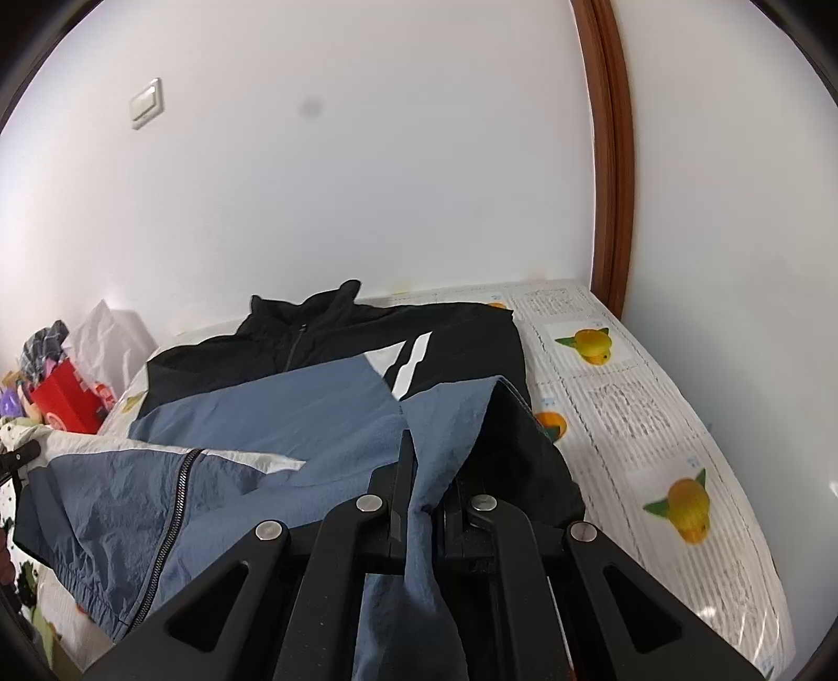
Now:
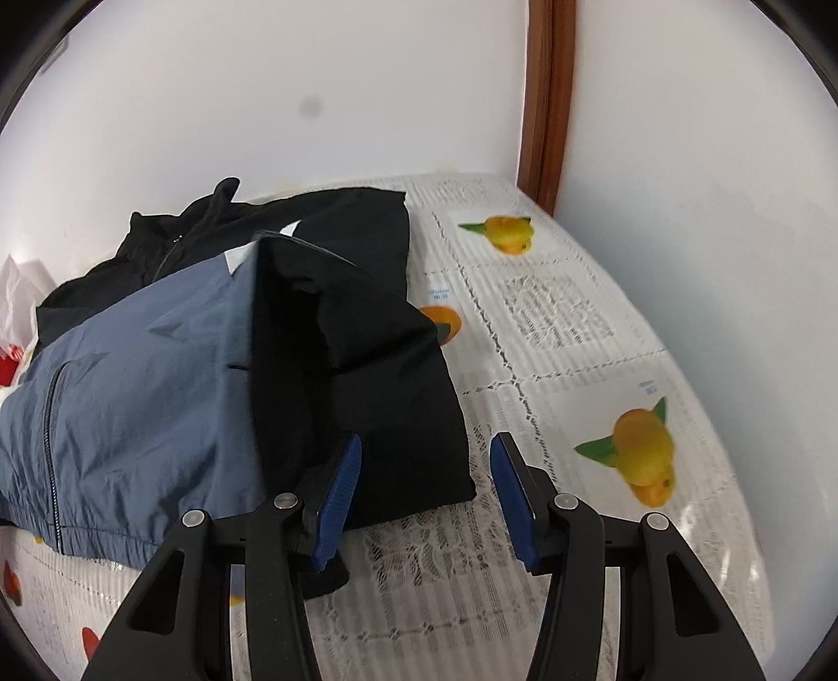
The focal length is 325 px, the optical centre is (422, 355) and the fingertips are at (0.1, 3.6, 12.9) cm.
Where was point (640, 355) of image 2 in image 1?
[688, 438]
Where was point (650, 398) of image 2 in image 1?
[694, 470]
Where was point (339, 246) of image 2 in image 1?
[466, 357]
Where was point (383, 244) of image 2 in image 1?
[507, 361]
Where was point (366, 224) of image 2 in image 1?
[489, 341]
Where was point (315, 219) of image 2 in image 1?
[442, 331]
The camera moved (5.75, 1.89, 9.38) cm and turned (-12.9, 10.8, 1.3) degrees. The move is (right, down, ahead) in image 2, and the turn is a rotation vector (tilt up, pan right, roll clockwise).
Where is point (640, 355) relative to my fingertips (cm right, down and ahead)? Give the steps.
Match in image 1: (688, 438)
Lens distortion: too large to triangulate
Estimated depth ~ 20.8 cm
Right of the camera ~ 16.7 cm
Down from the camera ~ 0.0 cm
Offset = (right, down, depth) - fingertips = (16.7, 0.0, 20.8) - (0.1, 3.6, 12.9) = (16.6, -3.6, 7.9) cm
If I closed now, would that point be between the fingertips? no
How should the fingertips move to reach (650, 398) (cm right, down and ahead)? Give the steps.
Match in image 1: (694, 470)
Lens distortion: too large to triangulate
Estimated depth ~ 18.3 cm
Right of the camera ~ 15.8 cm
Down from the camera ~ 3.0 cm
Offset = (right, down, depth) - fingertips = (15.8, 3.0, 18.3) - (0.1, 3.6, 12.9) = (15.7, -0.6, 5.4) cm
If I closed now, would that point be between the fingertips? no
